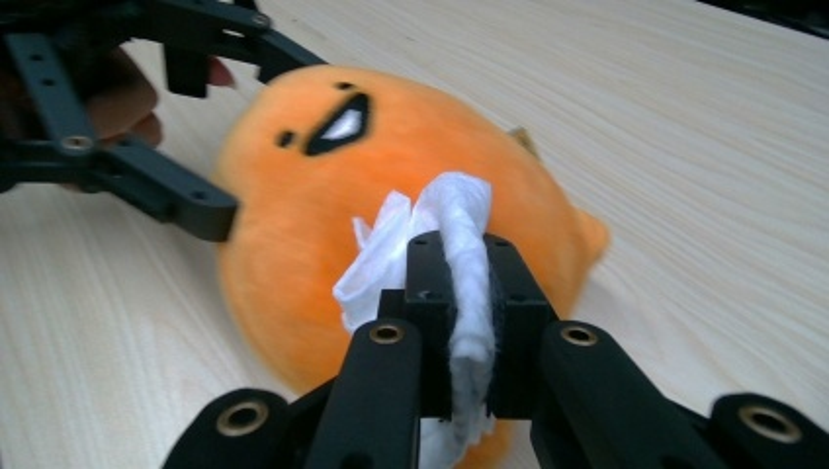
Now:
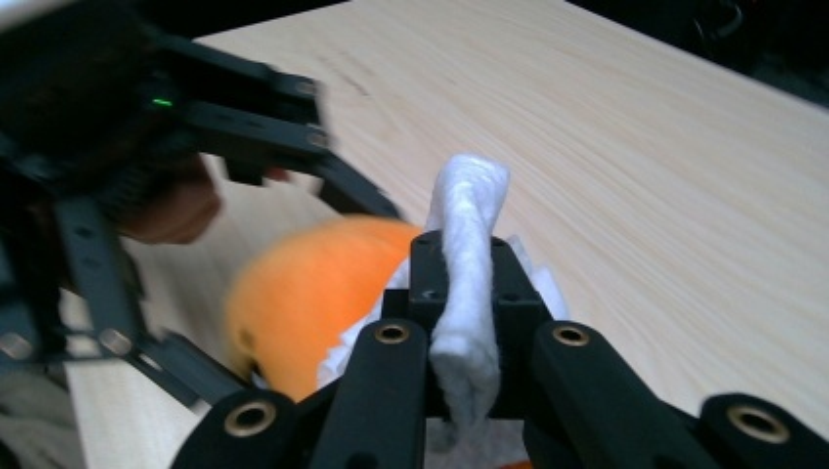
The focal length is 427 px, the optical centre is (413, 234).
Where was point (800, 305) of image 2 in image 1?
[799, 236]
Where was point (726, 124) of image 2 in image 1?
[708, 55]
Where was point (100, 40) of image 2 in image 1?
moved
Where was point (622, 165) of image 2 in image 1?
[597, 106]
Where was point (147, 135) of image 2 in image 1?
moved
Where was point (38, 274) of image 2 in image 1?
moved
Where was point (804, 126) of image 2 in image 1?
[793, 50]
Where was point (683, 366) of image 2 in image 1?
[672, 312]
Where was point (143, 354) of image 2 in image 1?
moved
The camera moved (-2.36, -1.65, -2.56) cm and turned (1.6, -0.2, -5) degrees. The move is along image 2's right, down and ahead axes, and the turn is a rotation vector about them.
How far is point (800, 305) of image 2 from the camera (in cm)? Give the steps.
Match in image 1: (799, 236)
Lens distortion: small
With the camera's turn undone = (799, 236) rotated by (-1.6, 0.2, 5) degrees = (800, 282)
Parallax in y = 282 − 305 = -23 px
Pixels from centre = 282 − 234 = 48 px
Depth = (focal length × move down − pixels from centre × move ahead) / parallax = (427 × (-1.65) − 48 × (-2.56)) / (-23) = (-704.55 − (-122.88)) / (-23) = -581.67 / (-23) = 25.3 cm
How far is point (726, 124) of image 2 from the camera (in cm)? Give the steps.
Match in image 1: (708, 55)
Lens distortion: small
With the camera's turn undone = (708, 55) rotated by (-1.6, 0.2, 5) degrees = (721, 95)
Parallax in y = 95 − 124 = -29 px
Pixels from centre = 95 − 234 = -139 px
Depth = (focal length × move down − pixels from centre × move ahead) / parallax = (427 × (-1.65) − (-139) × (-2.56)) / (-29) = (-704.55 − 355.84) / (-29) = -1060.39 / (-29) = 36.6 cm
